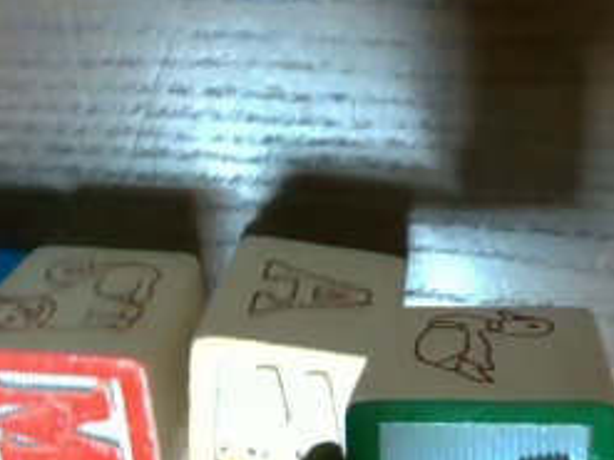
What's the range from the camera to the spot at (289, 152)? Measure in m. 0.138
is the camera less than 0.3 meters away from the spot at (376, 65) yes
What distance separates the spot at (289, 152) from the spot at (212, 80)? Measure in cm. 1.7
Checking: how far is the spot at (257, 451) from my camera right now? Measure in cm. 12.7
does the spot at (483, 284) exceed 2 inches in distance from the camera yes
